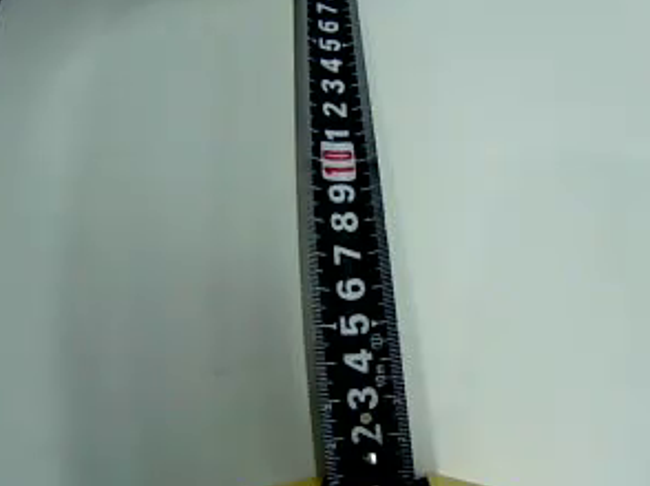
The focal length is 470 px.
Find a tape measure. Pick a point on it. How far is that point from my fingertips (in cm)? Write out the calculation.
Where the fingertips would meet: pixel (373, 472), depth: about 12.5 cm
Tape measure: pixel (354, 341), depth: about 12.3 cm
Ahead = object depth - fingertip depth = 12.3 - 12.5 = -0.2 cm
Right of the fingertips: about -0.5 cm
Down from the fingertips: about -4.0 cm
Distance = sqrt(ahead^2 + right^2 + down^2) = sqrt((-0.2)^2 + (-0.5)^2 + (-4.0)^2) = 4.0 cm
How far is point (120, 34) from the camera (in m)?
0.178
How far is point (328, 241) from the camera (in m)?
0.131
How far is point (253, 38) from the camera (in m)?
0.170
